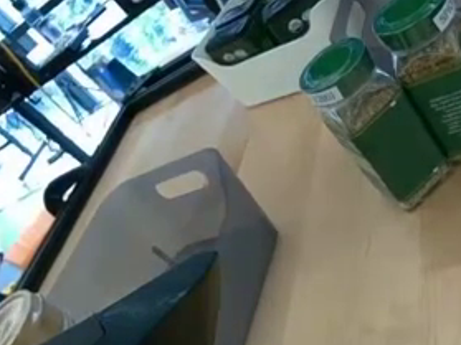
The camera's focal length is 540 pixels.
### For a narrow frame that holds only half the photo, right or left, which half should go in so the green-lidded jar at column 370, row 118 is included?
right

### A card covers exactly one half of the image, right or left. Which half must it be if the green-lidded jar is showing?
left

